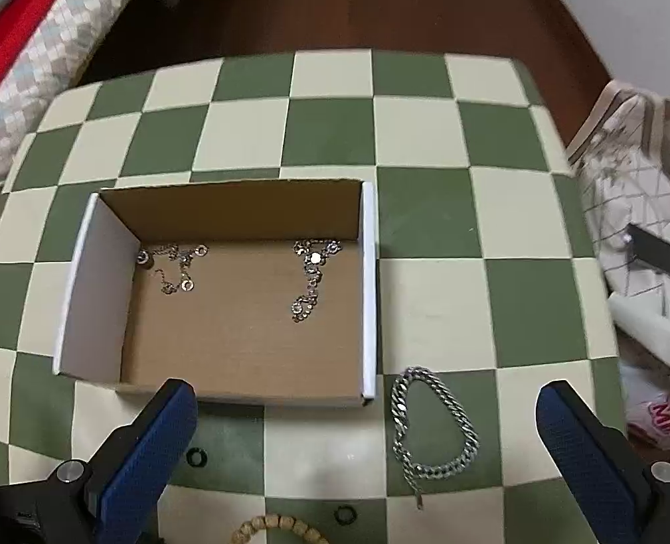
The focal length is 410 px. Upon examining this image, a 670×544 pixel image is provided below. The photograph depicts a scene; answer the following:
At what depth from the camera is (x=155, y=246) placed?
11.55 inches

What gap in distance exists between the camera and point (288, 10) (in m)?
1.103

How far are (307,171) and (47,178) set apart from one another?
0.892 ft

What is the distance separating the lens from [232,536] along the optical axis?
216 millimetres

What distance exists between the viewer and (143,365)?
0.262 metres

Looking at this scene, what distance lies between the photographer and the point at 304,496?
0.229m

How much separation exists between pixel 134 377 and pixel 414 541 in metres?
0.217

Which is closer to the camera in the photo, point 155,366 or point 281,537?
point 281,537

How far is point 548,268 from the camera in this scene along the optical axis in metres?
0.279

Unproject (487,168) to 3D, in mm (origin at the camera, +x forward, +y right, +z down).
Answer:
(314, 124, -86)

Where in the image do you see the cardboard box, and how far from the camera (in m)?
(369, 280), 0.204 m

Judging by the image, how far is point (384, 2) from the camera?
1.109 metres

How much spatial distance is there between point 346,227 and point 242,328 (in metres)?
0.098

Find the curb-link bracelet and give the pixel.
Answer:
(433, 430)

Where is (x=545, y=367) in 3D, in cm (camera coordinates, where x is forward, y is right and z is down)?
(25.2, 14.5, 6.7)

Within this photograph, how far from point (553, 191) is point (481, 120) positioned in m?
0.091

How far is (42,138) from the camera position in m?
0.355

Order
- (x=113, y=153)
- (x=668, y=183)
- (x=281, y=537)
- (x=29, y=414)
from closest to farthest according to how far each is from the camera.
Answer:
(x=281, y=537) < (x=29, y=414) < (x=113, y=153) < (x=668, y=183)

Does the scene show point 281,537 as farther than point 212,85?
No
